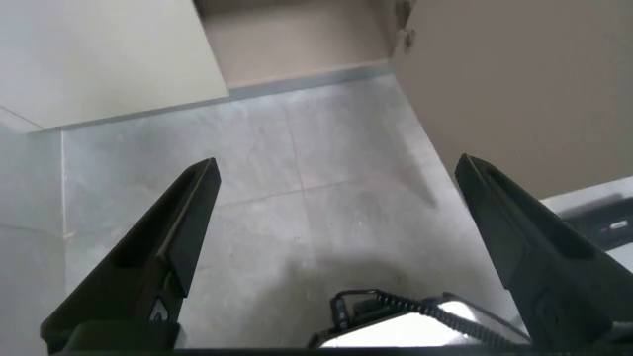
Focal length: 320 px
Input: What's the camera's distance to pixel (315, 219)? Reply in plain English.
Output: 76.7 cm or so.
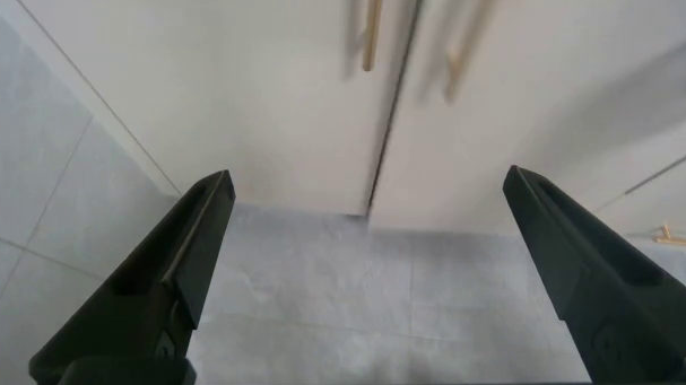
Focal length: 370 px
Input: What's the camera's distance to pixel (410, 80)? Reply in plain English.
Output: 40.9 cm or so.
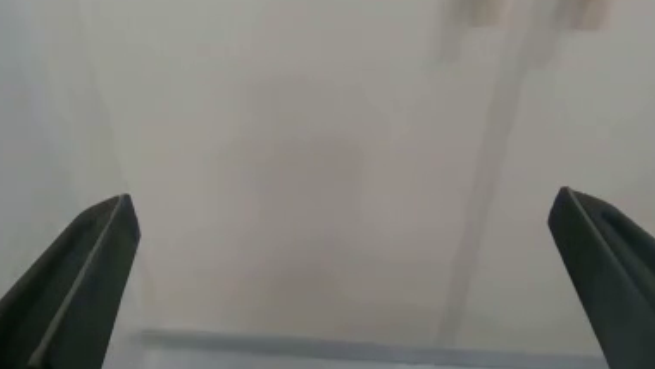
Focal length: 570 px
Input: What's the camera's distance to pixel (307, 269)? Reply in plain English.
Output: 65.4 cm or so.
